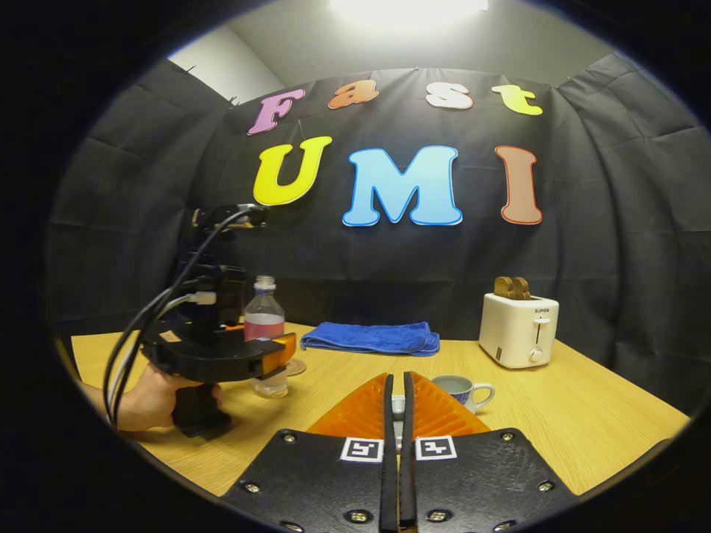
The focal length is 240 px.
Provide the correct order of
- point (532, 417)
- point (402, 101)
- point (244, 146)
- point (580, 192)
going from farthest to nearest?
point (244, 146) → point (402, 101) → point (580, 192) → point (532, 417)

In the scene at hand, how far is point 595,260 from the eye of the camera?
0.44 meters

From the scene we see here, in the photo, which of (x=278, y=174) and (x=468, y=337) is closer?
(x=468, y=337)

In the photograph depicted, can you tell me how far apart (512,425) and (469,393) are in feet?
0.32

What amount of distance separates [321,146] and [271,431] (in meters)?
0.90

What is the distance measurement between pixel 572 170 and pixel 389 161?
0.67 metres

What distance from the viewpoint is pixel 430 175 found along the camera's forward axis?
648mm

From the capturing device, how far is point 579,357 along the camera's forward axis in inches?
13.47

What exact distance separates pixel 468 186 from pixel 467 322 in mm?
464

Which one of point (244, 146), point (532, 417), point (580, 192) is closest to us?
point (532, 417)

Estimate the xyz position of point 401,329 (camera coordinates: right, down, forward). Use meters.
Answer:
(0.129, 0.205, 0.650)

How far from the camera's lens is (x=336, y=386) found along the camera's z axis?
1.242 feet

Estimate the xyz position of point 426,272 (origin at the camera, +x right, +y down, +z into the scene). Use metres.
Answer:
(0.202, 0.020, 0.649)

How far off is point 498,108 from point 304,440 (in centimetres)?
107.2

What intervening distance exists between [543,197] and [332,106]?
2.983 feet

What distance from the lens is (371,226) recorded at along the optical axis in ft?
2.27

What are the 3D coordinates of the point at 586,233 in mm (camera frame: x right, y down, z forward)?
(707, -128, 470)

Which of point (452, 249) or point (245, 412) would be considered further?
point (452, 249)

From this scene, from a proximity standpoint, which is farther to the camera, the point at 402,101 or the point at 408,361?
the point at 402,101

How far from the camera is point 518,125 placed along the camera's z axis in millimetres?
567

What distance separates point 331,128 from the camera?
0.76 meters

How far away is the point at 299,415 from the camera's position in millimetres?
275

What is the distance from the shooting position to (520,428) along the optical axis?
0.18 metres
